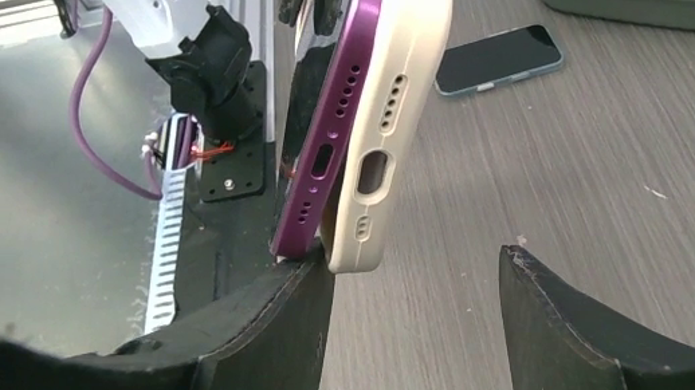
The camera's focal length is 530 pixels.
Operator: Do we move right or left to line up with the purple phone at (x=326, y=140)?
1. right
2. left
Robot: 2. left
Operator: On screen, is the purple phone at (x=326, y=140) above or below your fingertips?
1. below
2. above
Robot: 2. above
